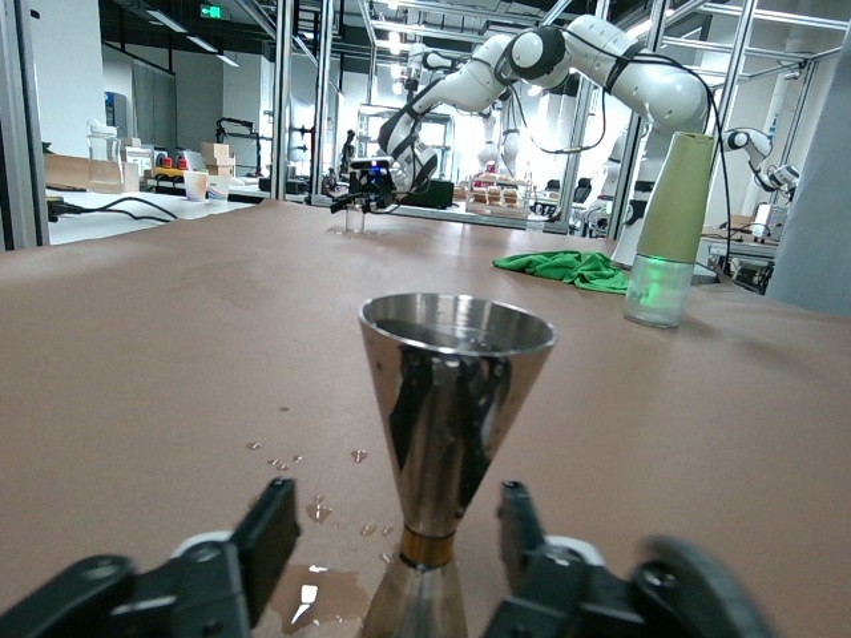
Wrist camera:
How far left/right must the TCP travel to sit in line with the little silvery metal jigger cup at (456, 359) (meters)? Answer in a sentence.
The left/right displacement of the little silvery metal jigger cup at (456, 359) relative to the tool tip is 0.016 meters to the right.

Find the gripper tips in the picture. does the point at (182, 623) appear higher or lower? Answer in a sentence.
The point at (182, 623) is lower in the picture.

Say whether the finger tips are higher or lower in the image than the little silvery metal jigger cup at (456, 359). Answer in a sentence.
In the image, the finger tips appear lower than the little silvery metal jigger cup at (456, 359).

